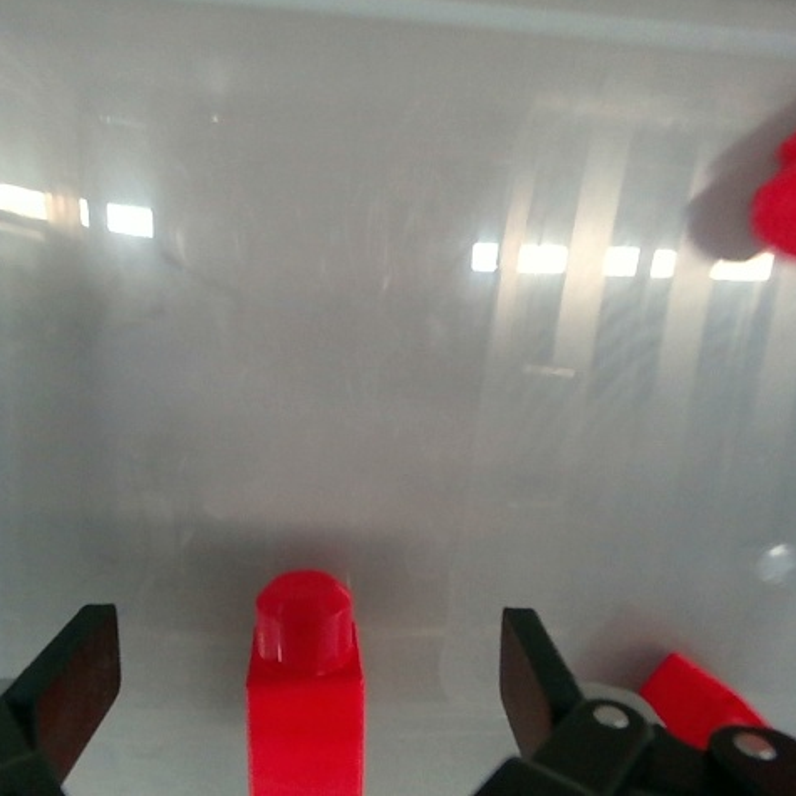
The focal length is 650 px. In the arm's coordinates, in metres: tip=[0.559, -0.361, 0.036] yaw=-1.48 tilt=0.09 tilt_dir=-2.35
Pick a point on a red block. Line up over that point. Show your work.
Red block: pixel (307, 697)
Going straight down, the gripper lands at: (309, 630)
Gap right in the picture: about 0.000 m
Gap up in the picture: about -0.015 m
Picture right, in the arm's axes = (cos(yaw), sin(yaw)) = (cos(-1.48), sin(-1.48)) = (0.091, -0.996)
Picture up, in the arm's axes = (-sin(yaw), cos(yaw)) = (0.996, 0.091)
Move = gap right * picture right + gap up * picture up = 0.000 * (0.091, -0.996) + (-0.015) * (0.996, 0.091) = (-0.015, -0.001) m
Target = tip + move = (0.559, -0.361) + (-0.015, -0.001) = (0.544, -0.362) m
Distance to move = sqrt((-0.015)^2 + (-0.001)^2) = 0.015 m
Lined up before moving (within 0.02 m)? 0.015 < 0.02, so yes
